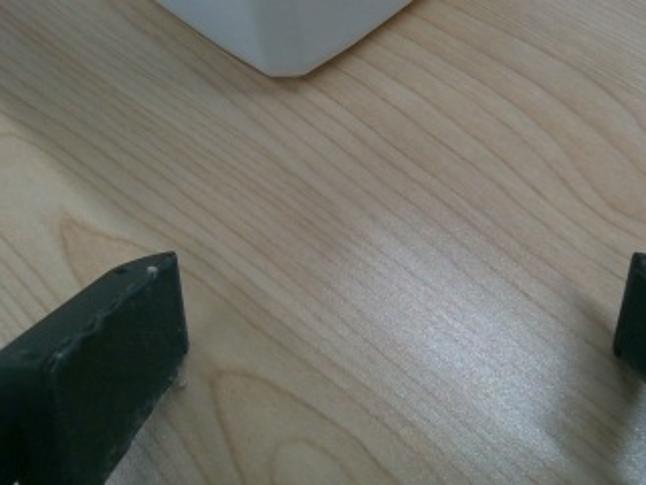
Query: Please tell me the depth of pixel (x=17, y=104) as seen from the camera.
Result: 13.7 centimeters
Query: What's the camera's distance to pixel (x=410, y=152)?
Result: 11.9 centimeters
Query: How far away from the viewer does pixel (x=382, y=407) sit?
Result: 9.1 centimeters
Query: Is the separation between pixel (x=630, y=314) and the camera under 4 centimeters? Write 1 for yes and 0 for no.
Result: 0
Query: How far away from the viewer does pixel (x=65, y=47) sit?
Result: 14.7 centimeters
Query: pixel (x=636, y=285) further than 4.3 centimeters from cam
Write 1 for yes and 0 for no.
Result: 1
